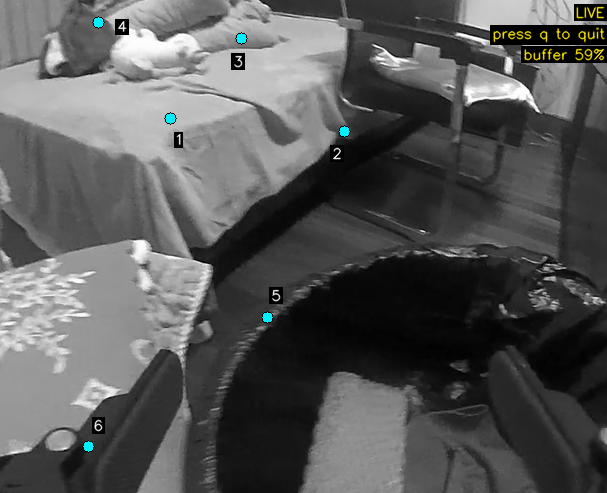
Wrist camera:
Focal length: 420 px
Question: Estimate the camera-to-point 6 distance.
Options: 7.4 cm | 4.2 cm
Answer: 7.4 cm

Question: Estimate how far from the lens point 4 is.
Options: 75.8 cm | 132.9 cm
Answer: 132.9 cm

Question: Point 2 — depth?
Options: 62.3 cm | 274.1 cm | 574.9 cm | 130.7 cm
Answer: 130.7 cm

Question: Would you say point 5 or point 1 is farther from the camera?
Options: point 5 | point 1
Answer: point 1

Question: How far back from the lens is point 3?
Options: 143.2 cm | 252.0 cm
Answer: 143.2 cm

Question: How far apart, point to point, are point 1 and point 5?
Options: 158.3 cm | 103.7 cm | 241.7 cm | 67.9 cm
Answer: 67.9 cm

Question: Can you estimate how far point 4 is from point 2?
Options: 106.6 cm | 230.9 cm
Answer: 106.6 cm

